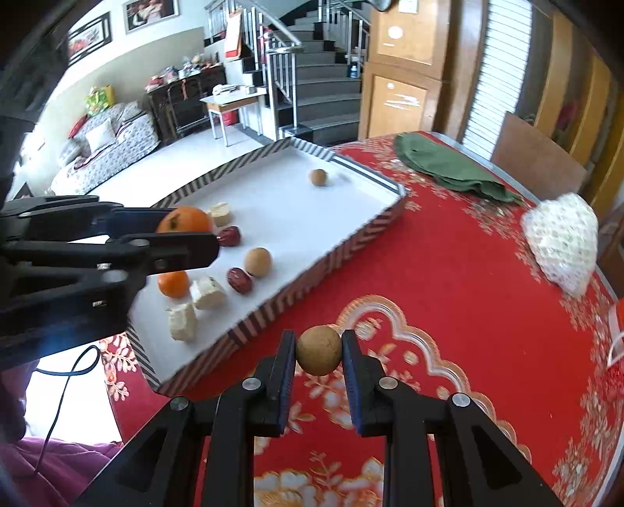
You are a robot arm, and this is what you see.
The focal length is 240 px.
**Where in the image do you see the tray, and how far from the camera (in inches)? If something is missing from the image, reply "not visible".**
(351, 242), 8.7 in

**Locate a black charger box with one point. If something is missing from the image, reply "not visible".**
not visible

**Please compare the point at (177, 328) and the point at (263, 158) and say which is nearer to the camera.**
the point at (177, 328)

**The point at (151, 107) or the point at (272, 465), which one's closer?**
the point at (272, 465)

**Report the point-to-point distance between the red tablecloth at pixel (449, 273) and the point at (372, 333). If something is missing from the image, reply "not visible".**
4.6 in

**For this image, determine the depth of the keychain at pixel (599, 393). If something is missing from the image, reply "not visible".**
not visible

